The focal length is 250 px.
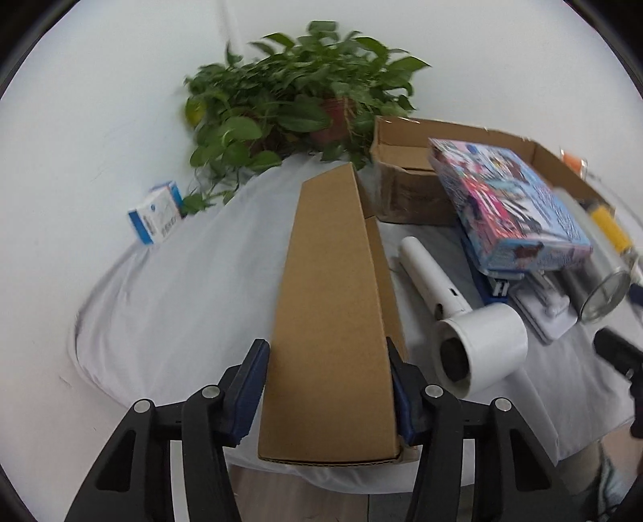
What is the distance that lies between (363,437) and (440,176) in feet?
0.855

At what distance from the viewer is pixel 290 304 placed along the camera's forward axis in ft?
0.439

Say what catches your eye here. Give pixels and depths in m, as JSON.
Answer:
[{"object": "long narrow cardboard box", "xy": [333, 281], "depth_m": 0.132}]

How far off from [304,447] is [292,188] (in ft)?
1.391

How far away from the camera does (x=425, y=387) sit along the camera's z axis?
74mm

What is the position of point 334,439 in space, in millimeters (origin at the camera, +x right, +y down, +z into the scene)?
(4, 59, 74)

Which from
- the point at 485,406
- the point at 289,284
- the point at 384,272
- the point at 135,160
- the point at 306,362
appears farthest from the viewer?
the point at 135,160

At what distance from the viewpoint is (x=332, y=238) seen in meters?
0.160

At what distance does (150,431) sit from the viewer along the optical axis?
0.159ft

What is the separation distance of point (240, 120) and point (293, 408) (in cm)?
53.6

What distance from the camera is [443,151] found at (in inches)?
8.70

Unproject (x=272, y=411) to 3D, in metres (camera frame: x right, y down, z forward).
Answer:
(-0.022, 0.059, 0.093)

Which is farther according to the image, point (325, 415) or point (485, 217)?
point (485, 217)

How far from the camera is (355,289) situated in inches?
4.78

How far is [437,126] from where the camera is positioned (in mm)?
399

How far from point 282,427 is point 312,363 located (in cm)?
3.1

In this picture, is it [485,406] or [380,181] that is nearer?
[485,406]

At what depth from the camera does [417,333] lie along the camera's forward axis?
0.198 meters
